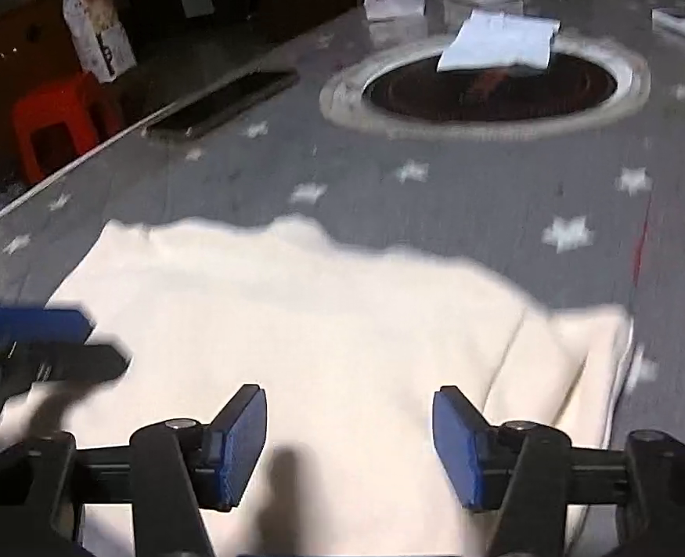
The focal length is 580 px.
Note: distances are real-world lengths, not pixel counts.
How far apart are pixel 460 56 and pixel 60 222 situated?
16.38 inches

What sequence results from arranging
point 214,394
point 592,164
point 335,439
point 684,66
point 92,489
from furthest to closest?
1. point 684,66
2. point 592,164
3. point 214,394
4. point 335,439
5. point 92,489

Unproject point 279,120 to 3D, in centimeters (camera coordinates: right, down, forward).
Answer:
(-5.6, -13.8, 49.4)

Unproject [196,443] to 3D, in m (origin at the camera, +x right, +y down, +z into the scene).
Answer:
(-0.027, 0.030, 0.101)

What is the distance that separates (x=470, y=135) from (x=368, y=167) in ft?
0.268

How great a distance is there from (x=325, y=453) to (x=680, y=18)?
25.99 inches

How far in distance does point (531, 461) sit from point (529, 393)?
104 mm

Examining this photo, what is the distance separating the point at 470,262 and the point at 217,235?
0.129 m

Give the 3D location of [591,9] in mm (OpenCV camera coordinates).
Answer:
(339, -364, 679)

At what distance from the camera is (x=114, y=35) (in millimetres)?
2044

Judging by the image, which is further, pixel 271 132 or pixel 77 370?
pixel 271 132

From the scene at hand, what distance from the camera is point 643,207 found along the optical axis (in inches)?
11.34

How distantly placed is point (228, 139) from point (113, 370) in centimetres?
29.9

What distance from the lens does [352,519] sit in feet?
0.543

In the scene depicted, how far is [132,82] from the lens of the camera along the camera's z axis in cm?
217.9

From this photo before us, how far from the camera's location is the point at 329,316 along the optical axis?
228mm

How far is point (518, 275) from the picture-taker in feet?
0.863

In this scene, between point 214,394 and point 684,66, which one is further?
point 684,66

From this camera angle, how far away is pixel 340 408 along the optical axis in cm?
19.4

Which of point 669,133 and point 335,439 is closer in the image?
point 335,439

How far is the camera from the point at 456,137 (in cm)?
40.1

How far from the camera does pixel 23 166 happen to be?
72.45 inches

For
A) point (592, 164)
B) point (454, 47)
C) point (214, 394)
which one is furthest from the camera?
point (454, 47)
